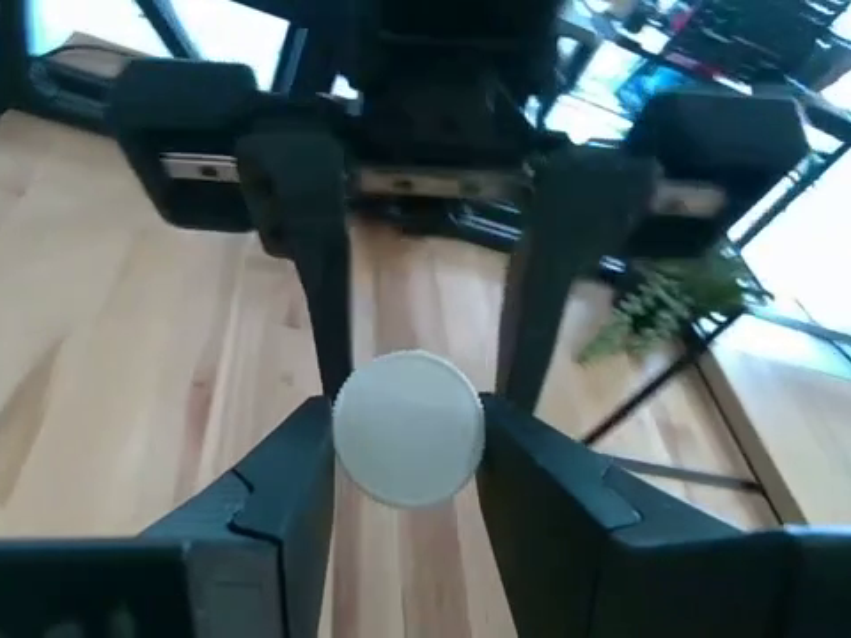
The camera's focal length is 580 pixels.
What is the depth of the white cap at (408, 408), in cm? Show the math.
Real span: about 2.6 cm
Opposite edges: (408, 351), (408, 505)
Apparent span = 505 - 351 = 154 px
Depth = focal length * real span / apparent span = 580 * 2.6 / 154 = 9.8 cm
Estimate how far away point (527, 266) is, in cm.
17.6
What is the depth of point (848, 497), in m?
0.32
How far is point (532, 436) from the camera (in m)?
0.09
